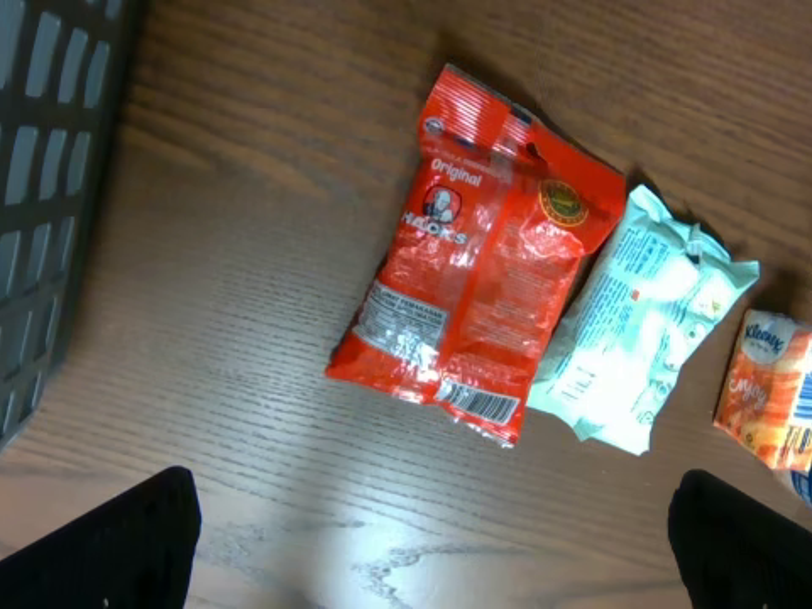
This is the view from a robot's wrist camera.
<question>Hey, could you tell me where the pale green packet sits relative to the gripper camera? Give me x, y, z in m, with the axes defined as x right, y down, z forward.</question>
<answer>0.122, -0.009, 0.284</answer>
